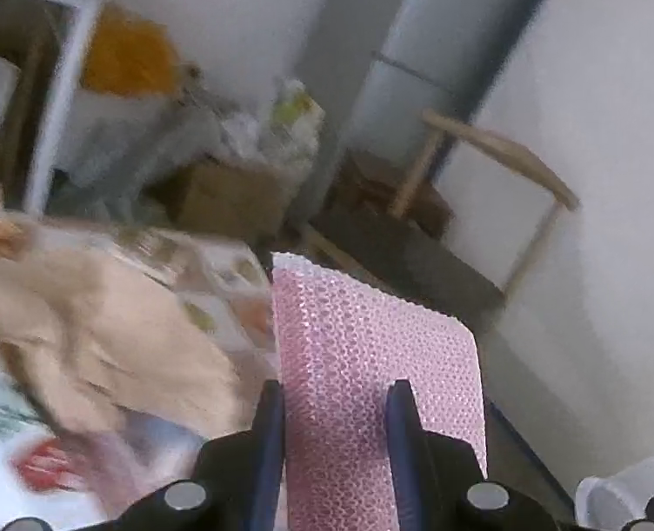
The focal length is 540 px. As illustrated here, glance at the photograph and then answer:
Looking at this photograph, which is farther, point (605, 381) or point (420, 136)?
point (420, 136)

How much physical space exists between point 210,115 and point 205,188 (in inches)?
8.63

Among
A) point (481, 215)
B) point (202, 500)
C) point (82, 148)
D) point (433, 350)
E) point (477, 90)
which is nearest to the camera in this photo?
point (202, 500)

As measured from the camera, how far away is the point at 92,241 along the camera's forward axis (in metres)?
0.543

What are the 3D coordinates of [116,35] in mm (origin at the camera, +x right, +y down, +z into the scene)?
(-715, -777, 1590)

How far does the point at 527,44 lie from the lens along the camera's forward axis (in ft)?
5.679

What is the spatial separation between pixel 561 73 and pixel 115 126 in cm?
145.2

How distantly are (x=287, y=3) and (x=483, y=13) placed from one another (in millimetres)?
842

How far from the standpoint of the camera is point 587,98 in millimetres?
1483

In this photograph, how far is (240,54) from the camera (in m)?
2.160

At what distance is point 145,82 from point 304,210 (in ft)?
2.444

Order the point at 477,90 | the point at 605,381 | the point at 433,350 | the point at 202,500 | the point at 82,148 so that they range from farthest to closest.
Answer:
the point at 477,90, the point at 82,148, the point at 605,381, the point at 433,350, the point at 202,500

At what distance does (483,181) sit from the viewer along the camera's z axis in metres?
1.760

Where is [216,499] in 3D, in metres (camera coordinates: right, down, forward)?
(-0.017, 0.035, 0.075)

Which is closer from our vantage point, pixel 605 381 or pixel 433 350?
pixel 433 350

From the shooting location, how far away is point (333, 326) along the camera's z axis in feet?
0.467

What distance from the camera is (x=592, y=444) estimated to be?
48.74 inches

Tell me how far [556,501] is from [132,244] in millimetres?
1248

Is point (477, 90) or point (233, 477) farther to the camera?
point (477, 90)

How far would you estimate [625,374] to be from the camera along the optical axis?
3.979 ft

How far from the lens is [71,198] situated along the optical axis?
1346mm

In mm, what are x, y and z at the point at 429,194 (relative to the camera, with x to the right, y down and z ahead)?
(314, -220, 1619)

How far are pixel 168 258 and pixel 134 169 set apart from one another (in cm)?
95.7
